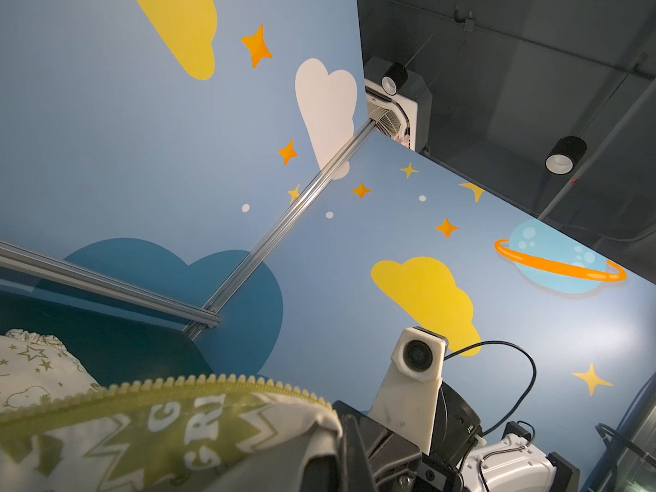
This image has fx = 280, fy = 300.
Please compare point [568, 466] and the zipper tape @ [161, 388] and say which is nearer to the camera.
The zipper tape @ [161, 388]
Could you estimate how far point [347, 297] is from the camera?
820 mm
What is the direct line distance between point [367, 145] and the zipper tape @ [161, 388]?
999 mm
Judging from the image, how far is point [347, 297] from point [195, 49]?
626 mm
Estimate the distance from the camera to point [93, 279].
547 mm
